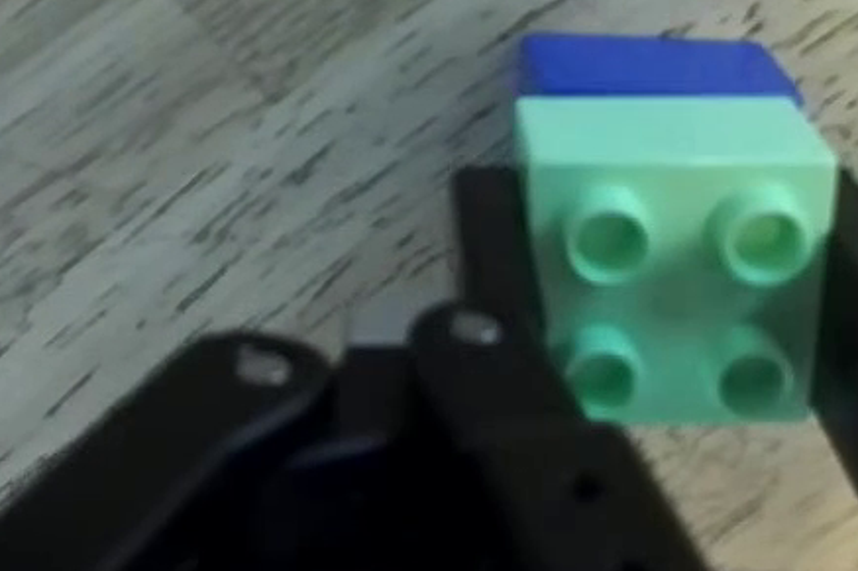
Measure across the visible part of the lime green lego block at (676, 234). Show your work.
Real size: about 3.5 cm
Edge pixels: (676, 97), (676, 422)
Size in the image = 422 - 97 = 325 px
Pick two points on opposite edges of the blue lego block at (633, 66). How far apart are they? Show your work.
Real size: about 3.1 cm
Edge pixels: (517, 64), (784, 69)
Size in the image = sqrt((784 - 517)^2 + (69 - 64)^2) = 267 px
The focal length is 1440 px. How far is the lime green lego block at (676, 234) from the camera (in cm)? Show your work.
Depth = focal length * real size / size in the image = 1440 * 3.5 / 325 = 15.5 cm
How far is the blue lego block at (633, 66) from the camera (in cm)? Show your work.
Depth = focal length * real size / size in the image = 1440 * 3.1 / 267 = 16.7 cm
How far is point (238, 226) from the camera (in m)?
0.19
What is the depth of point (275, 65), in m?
0.18
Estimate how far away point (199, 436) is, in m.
0.11
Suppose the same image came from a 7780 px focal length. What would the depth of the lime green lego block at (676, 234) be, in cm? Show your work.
Depth = focal length * real size / size in the image = 7780 * 3.5 / 325 = 83.8 cm
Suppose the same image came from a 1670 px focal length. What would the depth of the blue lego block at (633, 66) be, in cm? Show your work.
Depth = focal length * real size / size in the image = 1670 * 3.1 / 267 = 19.4 cm
